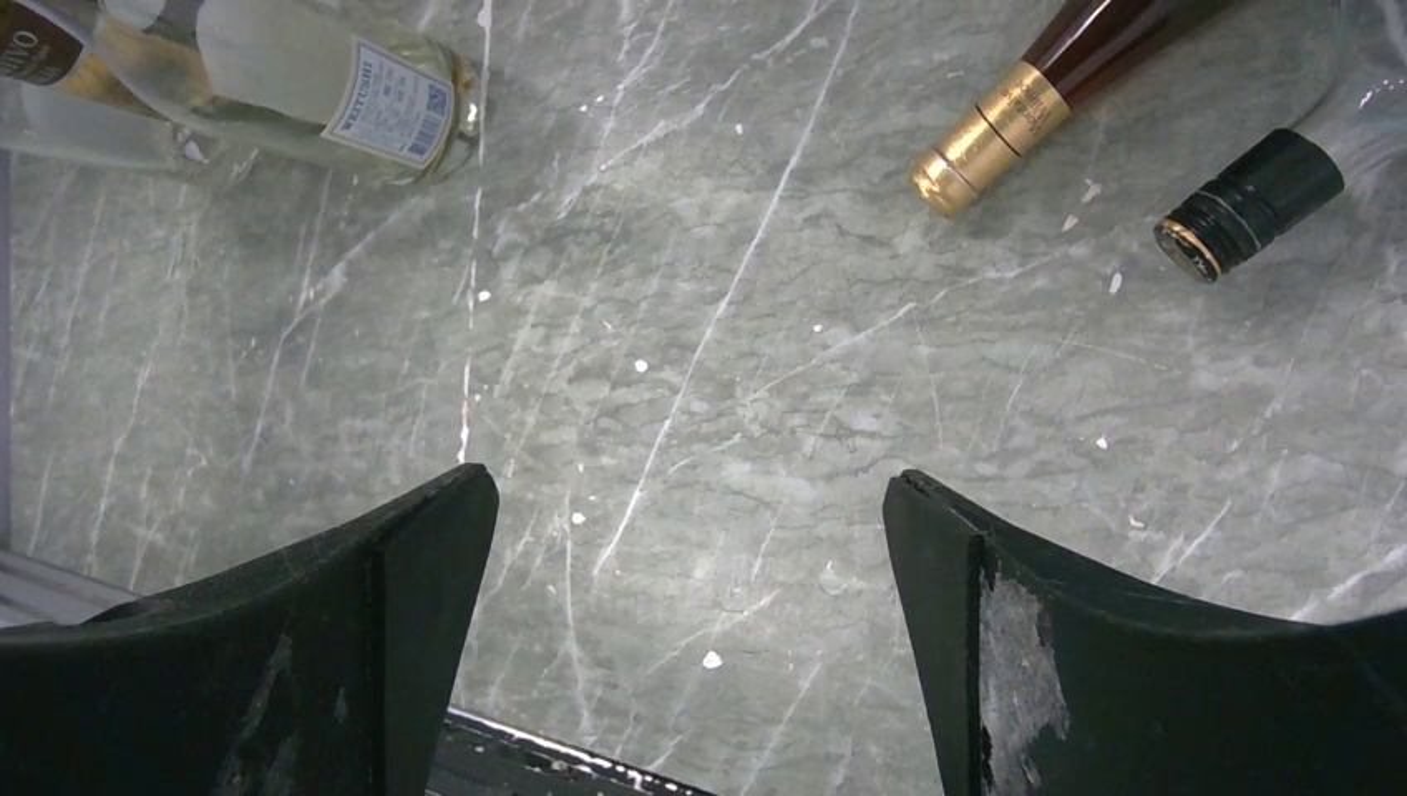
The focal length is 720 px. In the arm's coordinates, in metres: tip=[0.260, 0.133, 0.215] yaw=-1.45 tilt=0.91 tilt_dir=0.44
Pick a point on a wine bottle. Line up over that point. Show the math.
Wine bottle: pixel (1100, 37)
Going straight down, the gripper lands at: (873, 426)
Gap right in the image ≈ 0.092 m
Gap up in the image ≈ 0.148 m
Image right, in the arm's axes = (cos(yaw), sin(yaw)) = (cos(-1.45), sin(-1.45)) = (0.121, -0.993)
Image up, in the arm's axes = (-sin(yaw), cos(yaw)) = (0.993, 0.121)
Move = gap right × image right + gap up × image up = 0.092 × (0.121, -0.993) + 0.148 × (0.993, 0.121) = (0.158, -0.073) m
New position = tip + move = (0.260, 0.133) + (0.158, -0.073) = (0.418, 0.060) m
Length of the move = √(0.158² + (-0.073)²) = 0.174 m
Lined up before moving (within 0.02 m)? 0.174 ≥ 0.02, so no
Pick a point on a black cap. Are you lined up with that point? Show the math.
Black cap: pixel (1281, 181)
Going straight down, the gripper lands at: (873, 426)
Gap right in the image ≈ 0.142 m
Gap up in the image ≈ 0.085 m
Image right, in the arm's axes = (cos(yaw), sin(yaw)) = (cos(-1.45), sin(-1.45)) = (0.121, -0.993)
Image up, in the arm's axes = (-sin(yaw), cos(yaw)) = (0.993, 0.121)
Move = gap right × image right + gap up × image up = 0.142 × (0.121, -0.993) + 0.085 × (0.993, 0.121) = (0.102, -0.131) m
New position = tip + move = (0.260, 0.133) + (0.102, -0.131) = (0.362, 0.002) m
Length of the move = √(0.102² + (-0.131)²) = 0.166 m
Lined up (within 0.02 m)? 0.166 ≥ 0.02, so no
